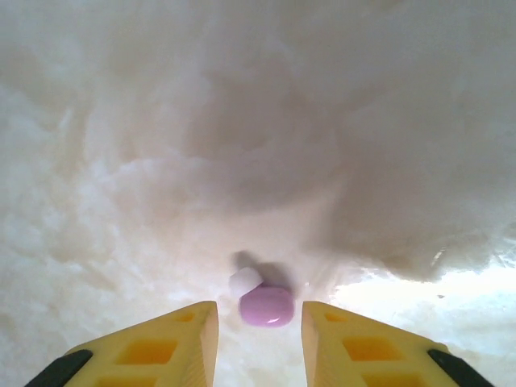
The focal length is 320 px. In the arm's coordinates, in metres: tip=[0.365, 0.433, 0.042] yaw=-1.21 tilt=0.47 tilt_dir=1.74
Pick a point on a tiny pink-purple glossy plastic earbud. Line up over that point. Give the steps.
Tiny pink-purple glossy plastic earbud: at (266, 306)
Spot straight below the gripper: (294, 266)
Gap right in the picture ≈ -0.005 m
Gap up in the picture ≈ -0.011 m
Picture right, in the arm's axes = (cos(yaw), sin(yaw)) = (cos(-1.21), sin(-1.21)) = (0.353, -0.936)
Picture up, in the arm's axes = (-sin(yaw), cos(yaw)) = (0.936, 0.353)
Move = gap right × picture right + gap up × picture up = -0.005 × (0.353, -0.936) + (-0.011) × (0.936, 0.353) = (-0.012, 0.001) m
Goal = tip + move = (0.365, 0.433) + (-0.012, 0.001) = (0.353, 0.434) m
Distance to move = √((-0.012)² + 0.001²) = 0.012 m
Lined up before the move (within 0.02 m)? 0.012 < 0.02, so yes
